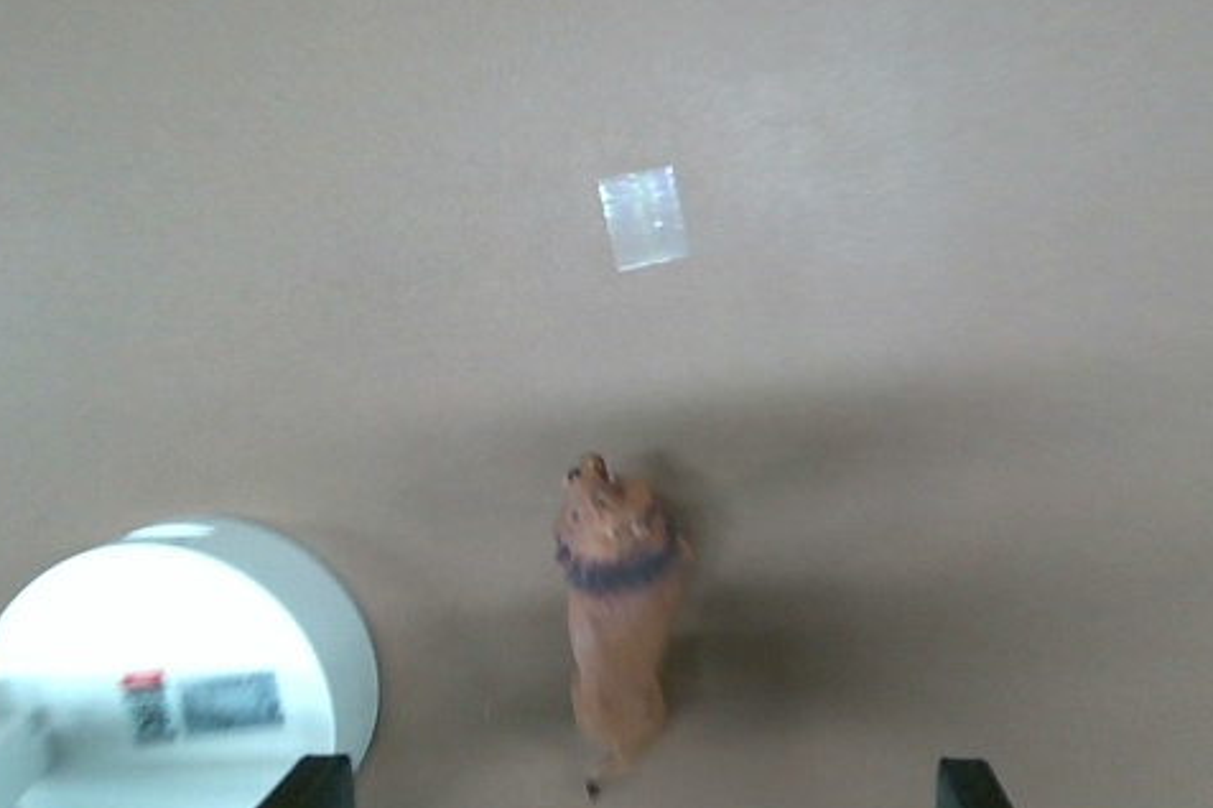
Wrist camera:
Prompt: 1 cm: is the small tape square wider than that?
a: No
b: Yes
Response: b

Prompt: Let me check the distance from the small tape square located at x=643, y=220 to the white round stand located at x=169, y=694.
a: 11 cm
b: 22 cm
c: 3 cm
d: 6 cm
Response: b

